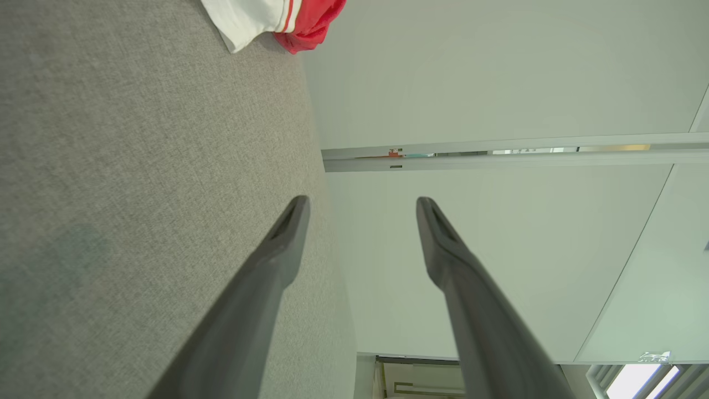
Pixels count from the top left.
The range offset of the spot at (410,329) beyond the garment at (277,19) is 92cm.
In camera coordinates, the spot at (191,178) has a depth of 17cm.
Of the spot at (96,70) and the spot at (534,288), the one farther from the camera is the spot at (534,288).
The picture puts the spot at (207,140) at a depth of 18cm.
